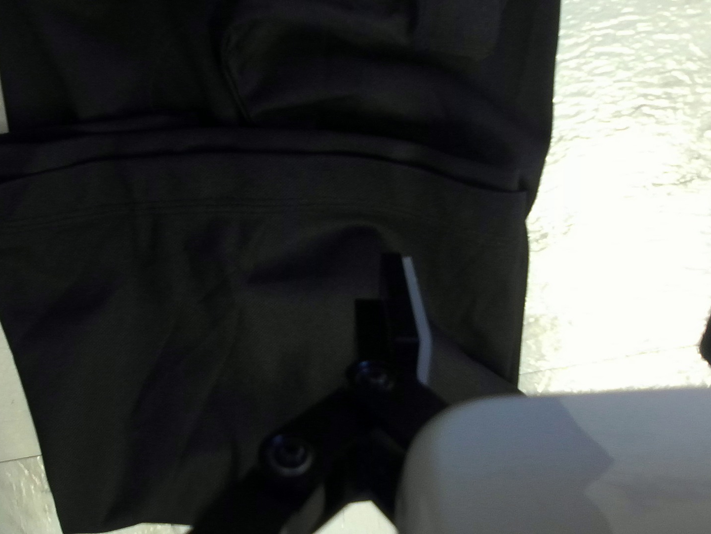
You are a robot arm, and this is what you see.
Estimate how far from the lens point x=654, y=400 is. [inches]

Its depth is about 3.2 in.

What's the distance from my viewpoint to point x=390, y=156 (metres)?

About 0.231 m.

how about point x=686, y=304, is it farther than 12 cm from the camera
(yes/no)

yes

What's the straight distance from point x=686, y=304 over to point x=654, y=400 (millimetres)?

Around 227 mm, point to point.

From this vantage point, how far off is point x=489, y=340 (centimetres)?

Its depth is about 25.5 cm.

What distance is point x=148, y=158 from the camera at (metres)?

Around 0.225 m.

